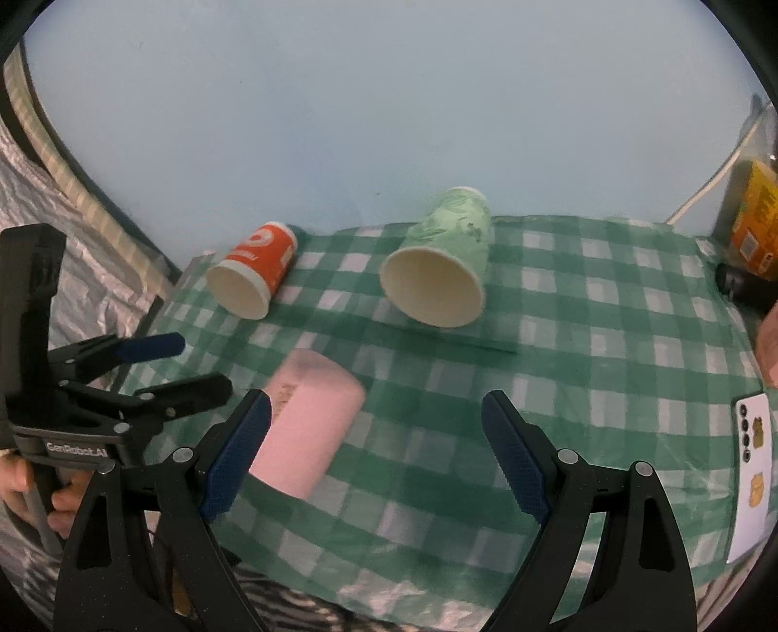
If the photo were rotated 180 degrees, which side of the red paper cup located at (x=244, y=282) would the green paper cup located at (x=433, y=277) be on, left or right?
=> left
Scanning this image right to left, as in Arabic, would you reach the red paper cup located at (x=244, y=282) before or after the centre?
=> after
